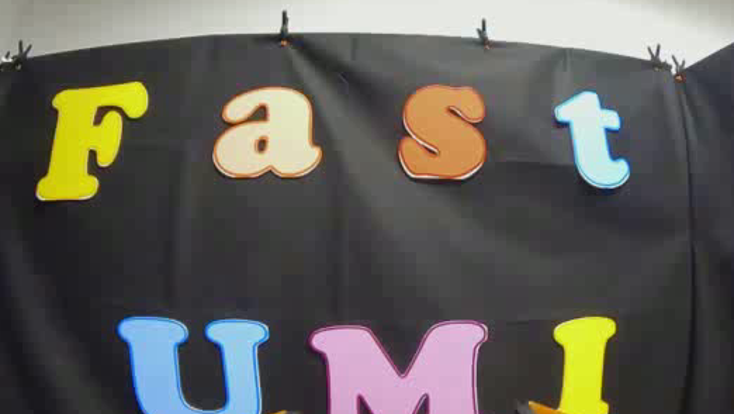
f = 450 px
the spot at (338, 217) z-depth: 34.2 in
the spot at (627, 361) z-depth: 31.9 in
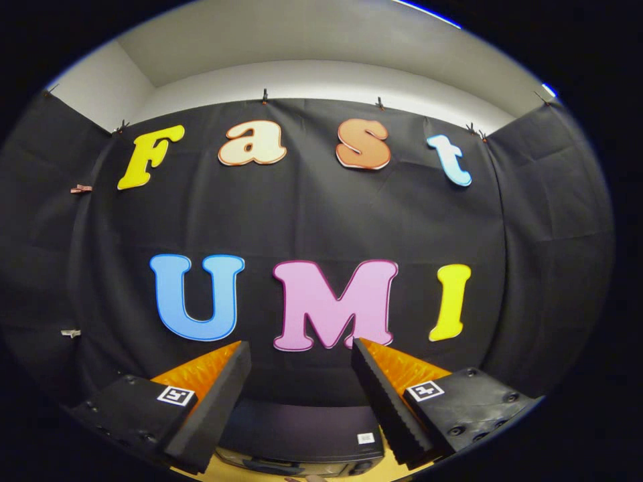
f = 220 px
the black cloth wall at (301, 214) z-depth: 23.1 in
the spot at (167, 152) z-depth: 23.1 in
